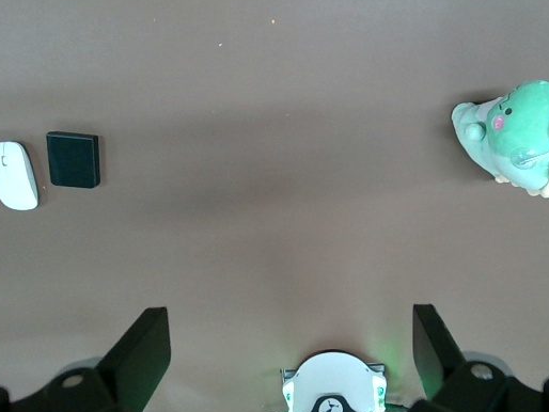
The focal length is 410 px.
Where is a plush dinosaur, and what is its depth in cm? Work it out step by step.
Position in the image: (524, 133)
Edge pixels: (509, 92), (543, 197)
Span in pixels = sqrt((543 - 509)^2 + (197 - 92)^2) = 110 px
Actual span ≈ 12.9 cm
Depth = focal length * actual span / span in pixels = 410 * 12.9 / 110 = 48.1 cm
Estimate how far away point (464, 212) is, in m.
0.652
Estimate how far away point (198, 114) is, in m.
0.620
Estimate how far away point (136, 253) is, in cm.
68.8
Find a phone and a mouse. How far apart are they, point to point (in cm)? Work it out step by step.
Phone: pixel (74, 160), depth ≈ 62.9 cm
Mouse: pixel (14, 175), depth ≈ 63.6 cm
Offset across the image ≈ 10.0 cm
Depth offset = 63.6 - 62.9 = 0.7 cm
Distance = sqrt(offset across the image^2 + depth offset^2) = sqrt(10.0^2 + 0.7^2) = 10.0 cm
